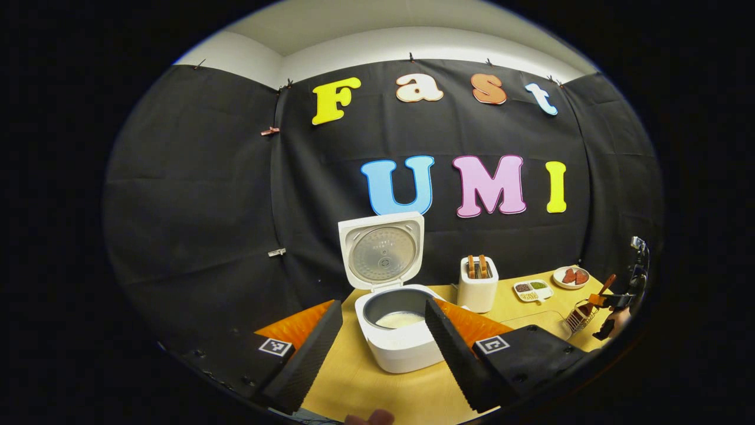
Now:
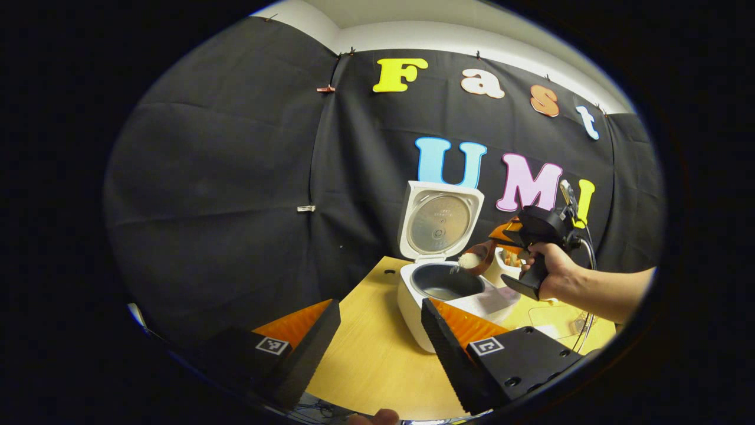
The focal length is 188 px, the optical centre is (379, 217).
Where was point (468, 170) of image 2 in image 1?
[419, 186]
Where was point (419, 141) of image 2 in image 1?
[364, 168]
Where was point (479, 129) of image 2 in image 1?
[422, 139]
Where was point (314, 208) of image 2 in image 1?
[283, 250]
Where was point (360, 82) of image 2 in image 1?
[300, 116]
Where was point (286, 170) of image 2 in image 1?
[250, 220]
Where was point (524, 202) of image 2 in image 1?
[486, 203]
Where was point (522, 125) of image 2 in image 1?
[468, 122]
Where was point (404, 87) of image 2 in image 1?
[341, 113]
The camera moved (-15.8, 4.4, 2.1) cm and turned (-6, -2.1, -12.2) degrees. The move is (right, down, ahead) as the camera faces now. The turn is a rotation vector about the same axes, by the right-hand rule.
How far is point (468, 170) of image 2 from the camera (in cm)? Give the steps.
In image 1: (419, 186)
Lens distortion: too large to triangulate
Estimated depth ≈ 76.4 cm
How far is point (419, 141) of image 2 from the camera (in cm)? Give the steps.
In image 1: (364, 168)
Lens distortion: too large to triangulate
Estimated depth ≈ 79.4 cm
